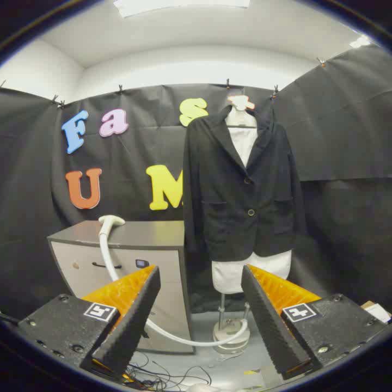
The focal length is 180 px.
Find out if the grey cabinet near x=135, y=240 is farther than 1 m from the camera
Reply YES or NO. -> NO.
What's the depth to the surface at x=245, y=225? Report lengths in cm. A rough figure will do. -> The surface at x=245, y=225 sits about 56 cm away.
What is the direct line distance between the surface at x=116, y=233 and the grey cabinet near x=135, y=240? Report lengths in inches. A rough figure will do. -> It comes to 5 in.
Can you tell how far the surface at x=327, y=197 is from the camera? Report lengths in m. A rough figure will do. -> 0.67 m, roughly.
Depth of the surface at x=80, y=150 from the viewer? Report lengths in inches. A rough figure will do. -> Looks like 40 in.
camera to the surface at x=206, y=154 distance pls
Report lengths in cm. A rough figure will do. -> About 58 cm.
